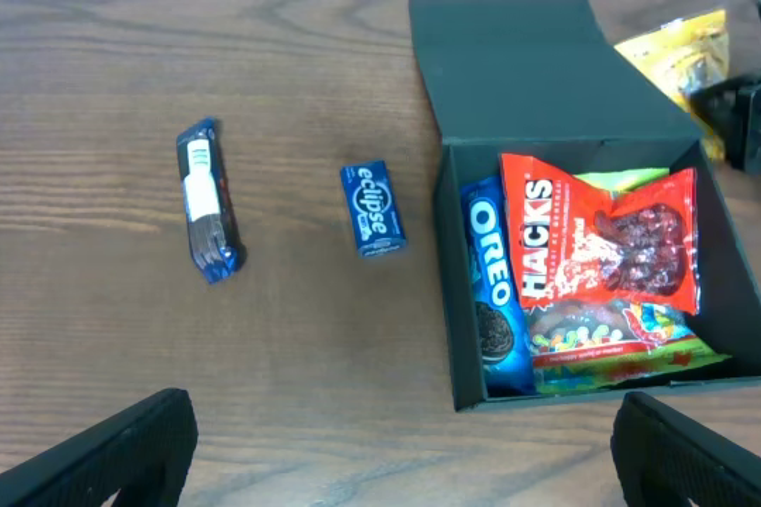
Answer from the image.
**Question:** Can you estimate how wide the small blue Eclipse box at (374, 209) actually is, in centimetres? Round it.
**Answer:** About 4 centimetres across.

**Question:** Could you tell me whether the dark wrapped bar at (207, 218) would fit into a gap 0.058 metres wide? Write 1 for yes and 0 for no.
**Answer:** 1

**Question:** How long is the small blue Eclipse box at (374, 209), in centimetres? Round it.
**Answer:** Around 8 centimetres, longest side.

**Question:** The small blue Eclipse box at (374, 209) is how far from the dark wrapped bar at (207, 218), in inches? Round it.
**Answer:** Somewhere around 5 inches.

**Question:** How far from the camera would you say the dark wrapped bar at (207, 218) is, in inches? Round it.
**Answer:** Close to 14 inches.

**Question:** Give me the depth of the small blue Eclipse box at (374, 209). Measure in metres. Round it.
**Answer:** I'd estimate 0.37 metres.

